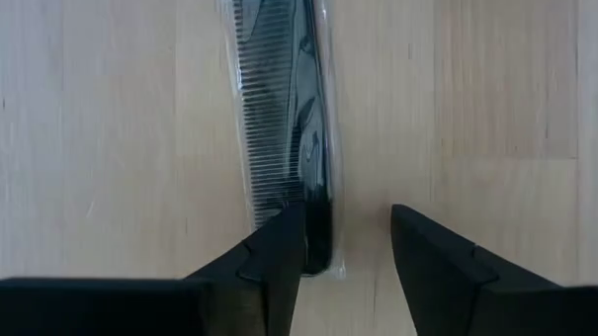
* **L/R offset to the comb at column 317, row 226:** 1 centimeter left
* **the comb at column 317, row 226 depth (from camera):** 11 centimeters
